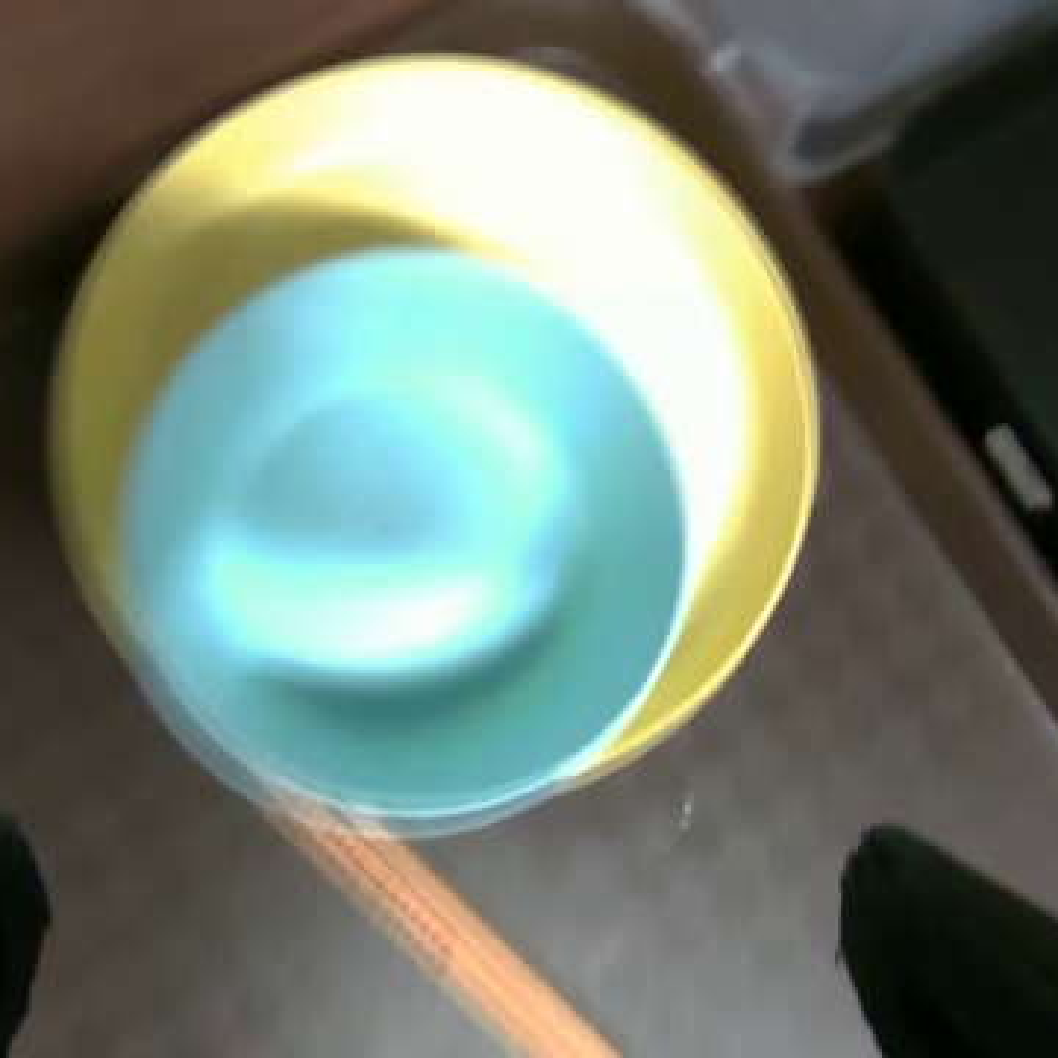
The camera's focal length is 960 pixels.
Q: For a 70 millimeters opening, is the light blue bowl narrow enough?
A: Nope
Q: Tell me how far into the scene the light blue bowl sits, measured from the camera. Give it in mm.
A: 244 millimeters
